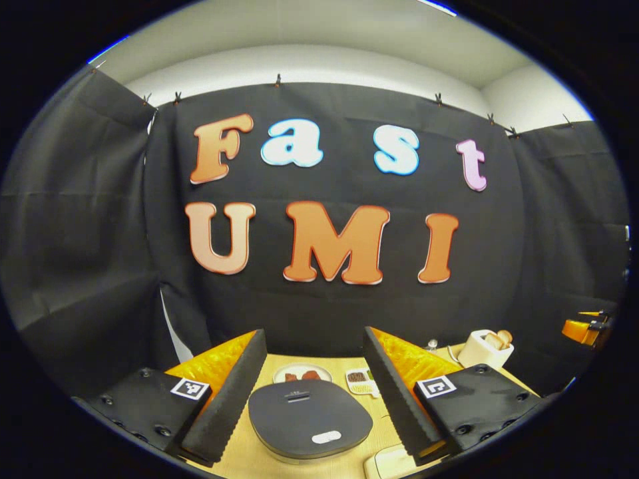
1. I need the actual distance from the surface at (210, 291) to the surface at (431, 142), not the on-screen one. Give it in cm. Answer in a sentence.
The real-world distance between the surface at (210, 291) and the surface at (431, 142) is approximately 121.3 centimeters.
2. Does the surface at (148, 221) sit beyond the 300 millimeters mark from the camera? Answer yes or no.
yes
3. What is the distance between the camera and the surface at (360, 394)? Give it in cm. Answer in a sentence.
The distance between the lens and the surface at (360, 394) is 50.9 centimeters.
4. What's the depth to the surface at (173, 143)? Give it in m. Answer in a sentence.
The estimated depth of the surface at (173, 143) from the camera is 0.743 meters.
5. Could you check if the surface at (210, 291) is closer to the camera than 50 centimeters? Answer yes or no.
no
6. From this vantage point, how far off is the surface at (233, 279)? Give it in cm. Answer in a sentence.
The camera sees the surface at (233, 279) at a depth of 80.9 centimeters.
